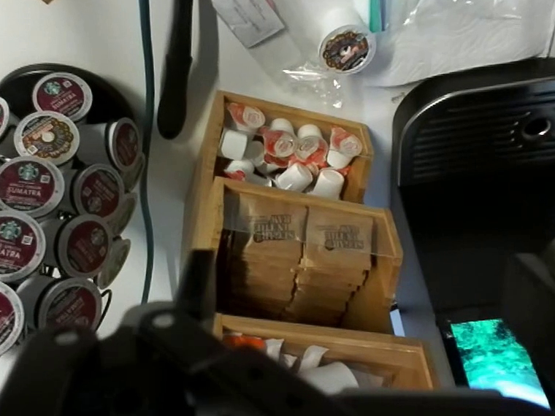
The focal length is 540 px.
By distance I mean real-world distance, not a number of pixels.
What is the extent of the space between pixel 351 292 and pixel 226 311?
12.2 cm

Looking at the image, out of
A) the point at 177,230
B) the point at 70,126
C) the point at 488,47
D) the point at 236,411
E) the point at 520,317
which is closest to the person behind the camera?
the point at 236,411

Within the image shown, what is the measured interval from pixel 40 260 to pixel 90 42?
0.792 feet

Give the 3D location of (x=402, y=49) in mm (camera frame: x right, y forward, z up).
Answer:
(120, 521, 152)

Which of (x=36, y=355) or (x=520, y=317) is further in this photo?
(x=520, y=317)

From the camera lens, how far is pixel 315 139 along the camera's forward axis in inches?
22.33

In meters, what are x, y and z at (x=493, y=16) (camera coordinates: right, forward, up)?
(0.199, 0.507, 0.177)

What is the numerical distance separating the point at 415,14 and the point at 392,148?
0.519 feet

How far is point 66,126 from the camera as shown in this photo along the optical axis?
1.477 feet

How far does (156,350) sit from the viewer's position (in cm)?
10.6

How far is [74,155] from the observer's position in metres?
0.45

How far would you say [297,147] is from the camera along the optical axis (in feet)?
1.89

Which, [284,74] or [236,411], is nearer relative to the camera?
[236,411]

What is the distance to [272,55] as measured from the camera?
52.8 cm

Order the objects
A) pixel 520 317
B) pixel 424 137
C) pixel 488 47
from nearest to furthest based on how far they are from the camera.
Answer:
1. pixel 520 317
2. pixel 488 47
3. pixel 424 137

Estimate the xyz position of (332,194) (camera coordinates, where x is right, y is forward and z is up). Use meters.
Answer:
(0.060, 0.592, 0.015)

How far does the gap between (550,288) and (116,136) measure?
0.42 metres

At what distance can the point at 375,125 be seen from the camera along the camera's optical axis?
23.67 inches

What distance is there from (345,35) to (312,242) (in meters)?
0.18

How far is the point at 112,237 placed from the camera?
18.54 inches

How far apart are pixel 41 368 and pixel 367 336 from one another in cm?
32.8

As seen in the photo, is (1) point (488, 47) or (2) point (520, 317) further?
(1) point (488, 47)

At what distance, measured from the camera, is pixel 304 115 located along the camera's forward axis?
577 mm
